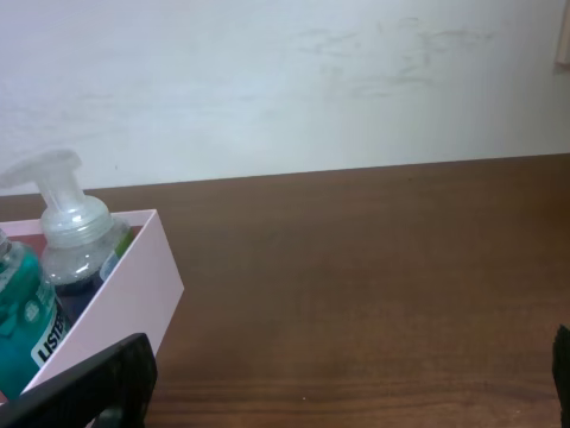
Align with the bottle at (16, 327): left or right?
left
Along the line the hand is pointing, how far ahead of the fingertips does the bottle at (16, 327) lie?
approximately 91 millimeters
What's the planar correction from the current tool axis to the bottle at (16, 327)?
left: 177 millimeters, down: 73 millimeters
